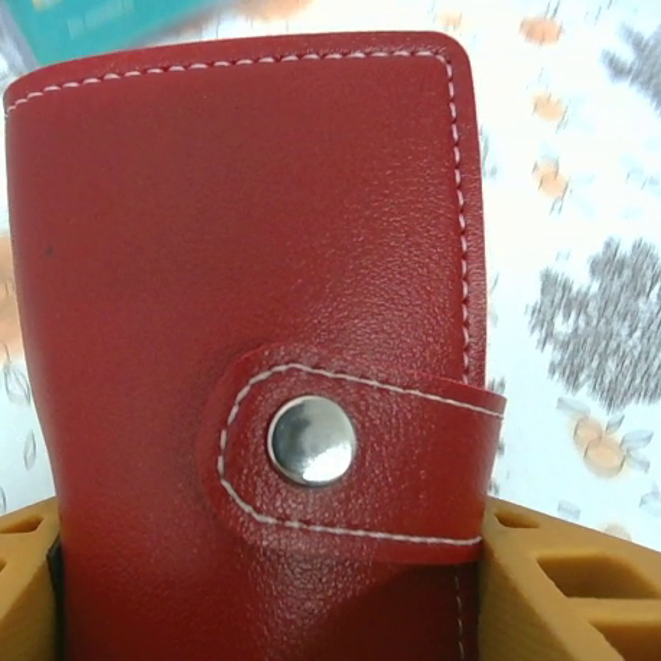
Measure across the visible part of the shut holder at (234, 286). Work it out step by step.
Physical size ≈ 5.7 cm
Edges: (31, 381), (485, 337)
Size in the image = sqrt((485 - 31)^2 + (381 - 337)^2) = 456 px
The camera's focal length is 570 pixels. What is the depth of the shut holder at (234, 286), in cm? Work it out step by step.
Depth = focal length * physical size / size in the image = 570 * 5.7 / 456 = 7.1 cm
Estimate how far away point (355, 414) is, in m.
0.064
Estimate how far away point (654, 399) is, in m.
0.173
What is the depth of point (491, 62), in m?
0.230
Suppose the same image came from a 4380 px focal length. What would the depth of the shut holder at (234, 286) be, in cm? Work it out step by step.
Depth = focal length * physical size / size in the image = 4380 * 5.7 / 456 = 54.8 cm
